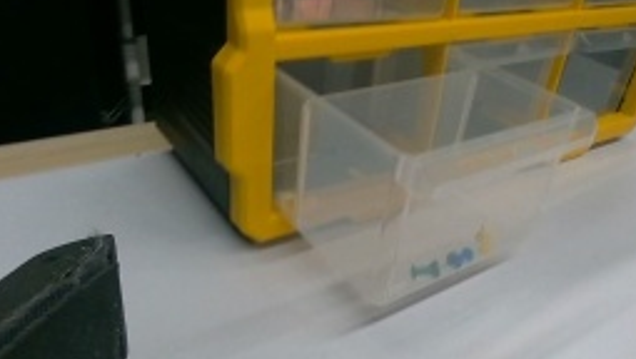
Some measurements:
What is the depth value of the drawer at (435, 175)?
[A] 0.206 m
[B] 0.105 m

A

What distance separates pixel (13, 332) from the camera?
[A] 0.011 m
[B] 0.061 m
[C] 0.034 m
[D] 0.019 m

B

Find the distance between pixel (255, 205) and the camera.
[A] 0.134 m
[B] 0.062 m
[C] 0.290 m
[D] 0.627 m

C

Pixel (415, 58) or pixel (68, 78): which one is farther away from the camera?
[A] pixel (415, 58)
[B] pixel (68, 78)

B

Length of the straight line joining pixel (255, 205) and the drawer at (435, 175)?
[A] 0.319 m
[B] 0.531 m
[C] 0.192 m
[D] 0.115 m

D

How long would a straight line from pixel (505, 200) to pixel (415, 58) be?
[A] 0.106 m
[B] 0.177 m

A

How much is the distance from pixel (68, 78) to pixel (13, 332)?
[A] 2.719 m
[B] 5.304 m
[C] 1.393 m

C

